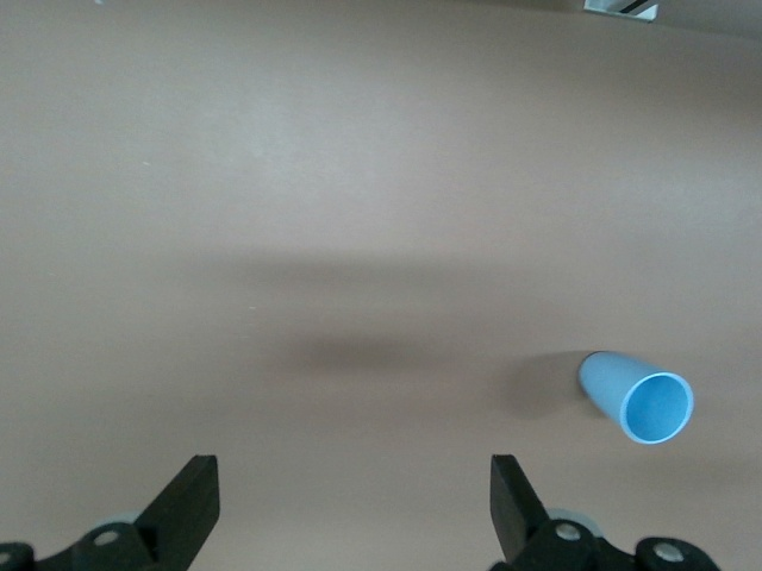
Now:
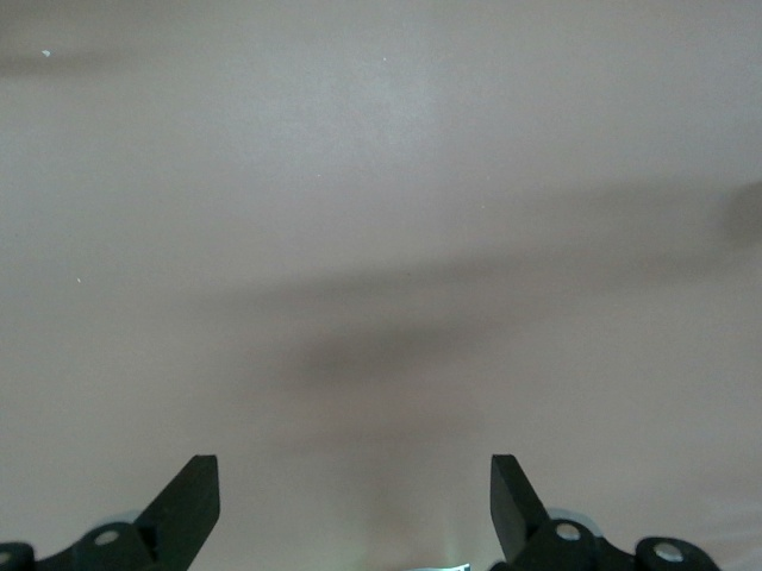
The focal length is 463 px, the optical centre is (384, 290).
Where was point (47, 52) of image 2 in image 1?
out of view
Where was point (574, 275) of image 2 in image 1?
[338, 424]
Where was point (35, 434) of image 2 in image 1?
out of view
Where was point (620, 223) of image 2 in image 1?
[391, 378]
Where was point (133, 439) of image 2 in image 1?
out of view
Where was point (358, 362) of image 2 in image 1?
[85, 485]
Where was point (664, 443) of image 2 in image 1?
out of view
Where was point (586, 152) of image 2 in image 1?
[359, 304]
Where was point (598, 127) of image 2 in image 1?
[373, 282]
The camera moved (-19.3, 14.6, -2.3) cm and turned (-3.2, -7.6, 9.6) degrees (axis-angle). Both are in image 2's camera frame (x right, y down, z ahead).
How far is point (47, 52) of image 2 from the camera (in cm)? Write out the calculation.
Match in image 1: out of view, so can't triangulate
Depth by eye ~ 47.6 cm
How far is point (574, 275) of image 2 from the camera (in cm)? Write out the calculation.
Match in image 1: (338, 424)
Lens distortion: small
With the camera's turn undone = (338, 424) rotated by (3.2, 7.6, -9.6) degrees = (420, 397)
Disparity in x = 420 - 574 = -154 px
Pixels from centre = 420 - 384 = 36 px
Depth = (focal length * move right - pixels from centre * move ahead) / disparity = (463 * (-19.3) - 36 * (-2.3)) / (-154) = (-8935.9 - (-82.8)) / (-154) = -8853.1 / (-154) = 57.5 cm
